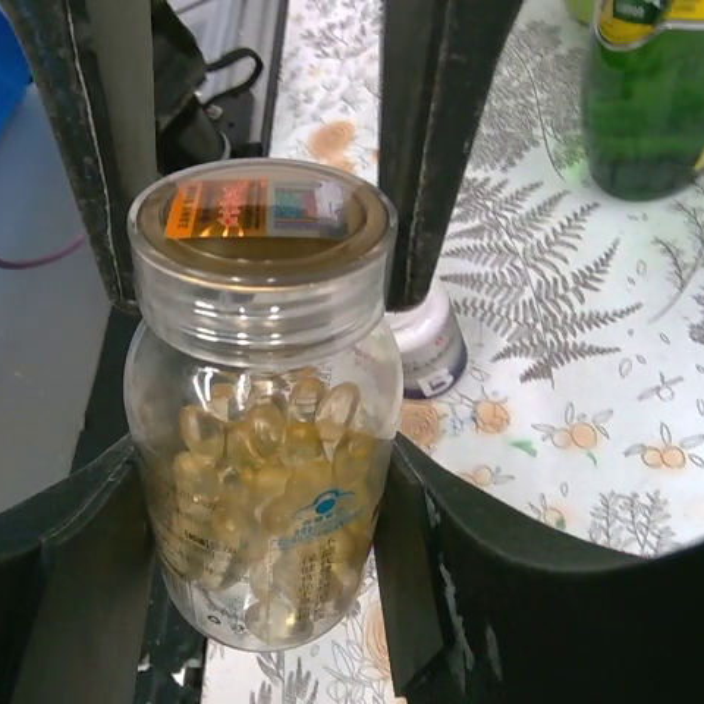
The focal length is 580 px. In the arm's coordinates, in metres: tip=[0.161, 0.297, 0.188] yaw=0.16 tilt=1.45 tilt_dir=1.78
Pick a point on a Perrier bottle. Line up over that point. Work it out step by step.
Perrier bottle: pixel (662, 79)
Spot straight below the gripper: (416, 569)
Offset right in the picture ≈ 0.154 m
Offset up in the picture ≈ 0.178 m
Picture right, in the arm's axes = (cos(yaw), sin(yaw)) = (cos(0.16), sin(0.16)) = (0.987, 0.159)
Picture up, in the arm's axes = (-sin(yaw), cos(yaw)) = (-0.159, 0.987)
Move = offset right × picture right + offset up × picture up = 0.154 × (0.987, 0.159) + 0.178 × (-0.159, 0.987) = (0.124, 0.200) m
Goal = tip + move = (0.161, 0.297) + (0.124, 0.200) = (0.285, 0.497) m
Length of the move = √(0.124² + 0.200²) = 0.235 m
Already lined up (within 0.02 m)? 0.235 ≥ 0.02, so no
